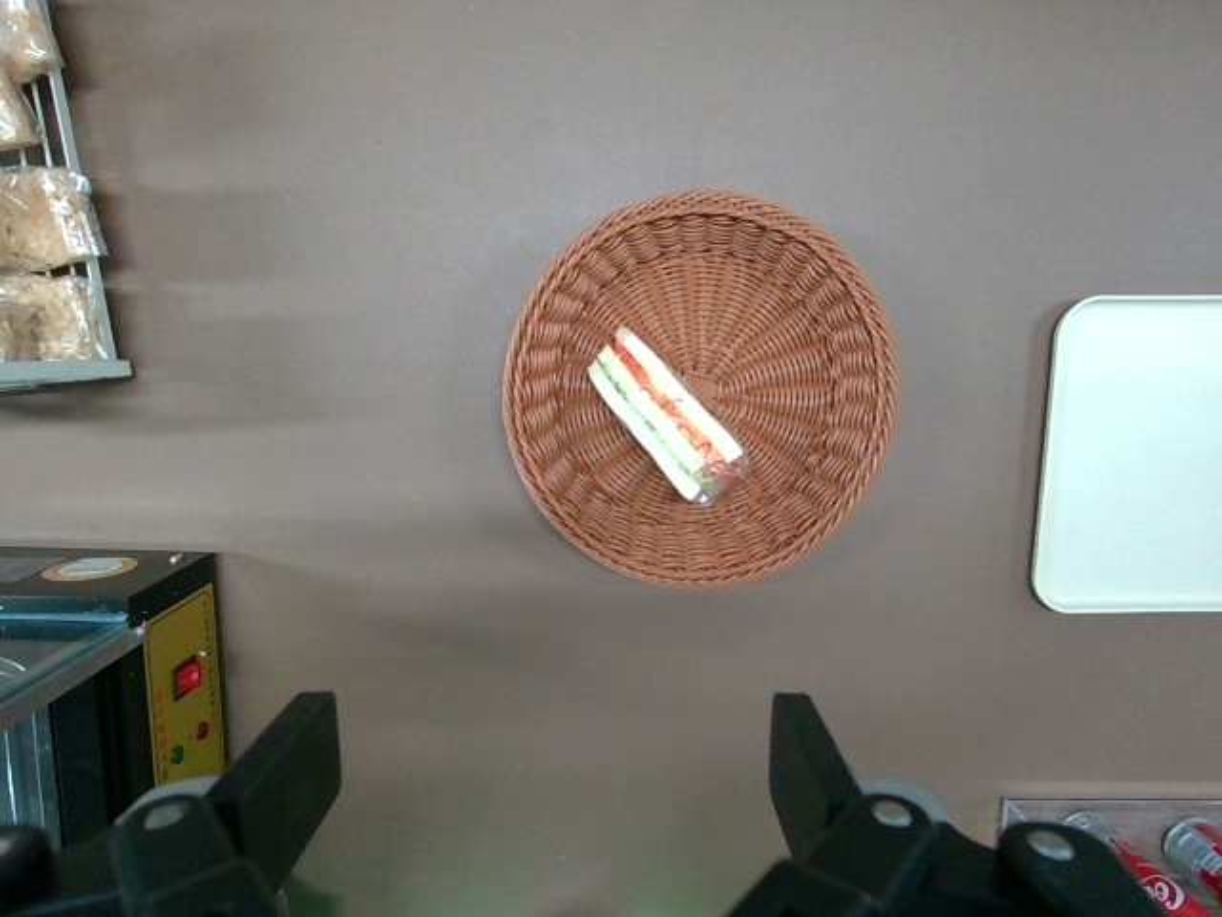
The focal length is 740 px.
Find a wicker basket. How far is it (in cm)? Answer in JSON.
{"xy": [841, 488], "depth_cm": 57.1}
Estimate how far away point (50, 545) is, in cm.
62.1
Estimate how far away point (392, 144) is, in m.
0.57
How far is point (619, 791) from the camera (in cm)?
66.1
